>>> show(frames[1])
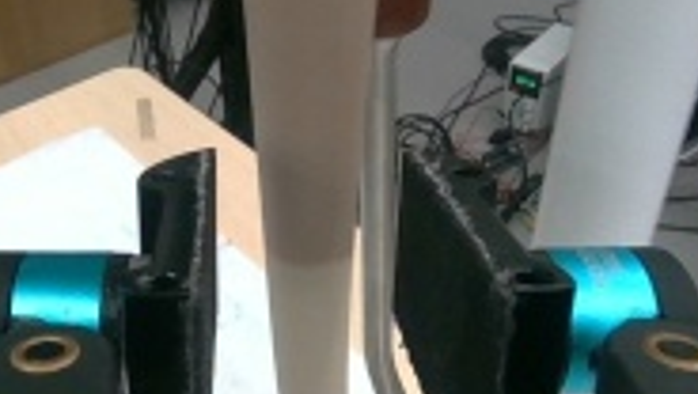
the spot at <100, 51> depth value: 2.11 m.
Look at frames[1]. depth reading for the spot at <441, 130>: 1.75 m.
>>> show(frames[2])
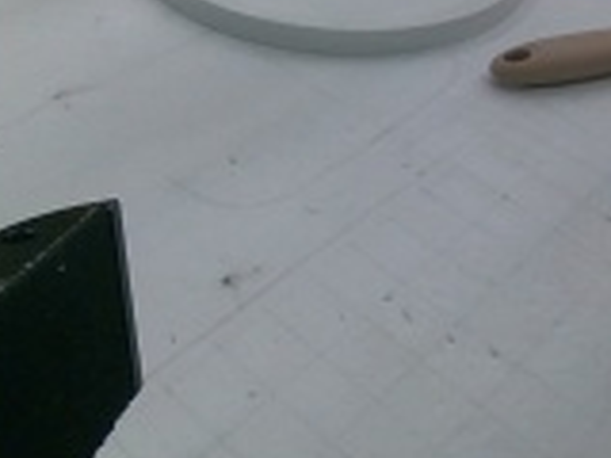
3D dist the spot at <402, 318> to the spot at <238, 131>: 0.11 m.
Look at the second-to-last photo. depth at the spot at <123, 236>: 0.55 m.
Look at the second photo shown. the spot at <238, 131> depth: 0.33 m.
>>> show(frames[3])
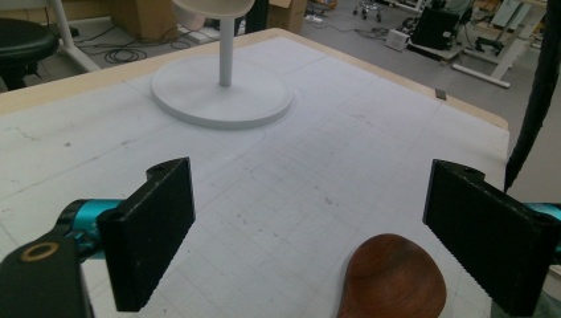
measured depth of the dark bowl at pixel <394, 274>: 0.24 m.
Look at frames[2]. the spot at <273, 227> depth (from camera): 0.30 m.
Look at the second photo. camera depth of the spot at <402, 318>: 0.27 m.
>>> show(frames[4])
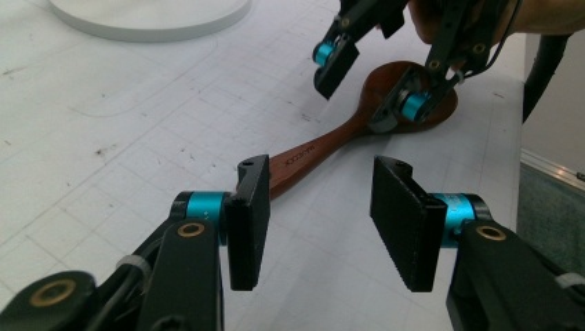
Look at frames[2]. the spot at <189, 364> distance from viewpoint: 0.26 m.
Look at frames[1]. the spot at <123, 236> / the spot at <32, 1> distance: 1.58 m.
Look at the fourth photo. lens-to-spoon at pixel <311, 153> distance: 0.20 m.
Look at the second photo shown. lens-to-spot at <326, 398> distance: 0.25 m.
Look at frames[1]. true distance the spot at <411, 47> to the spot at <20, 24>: 0.98 m.
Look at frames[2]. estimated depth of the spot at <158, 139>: 0.33 m.
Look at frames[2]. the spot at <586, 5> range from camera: 0.40 m.
